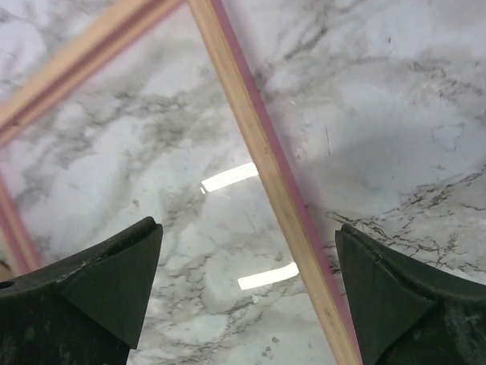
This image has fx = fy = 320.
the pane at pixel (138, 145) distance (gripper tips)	0.163 m.
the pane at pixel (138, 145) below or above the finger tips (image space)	Above.
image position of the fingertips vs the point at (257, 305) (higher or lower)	Higher.
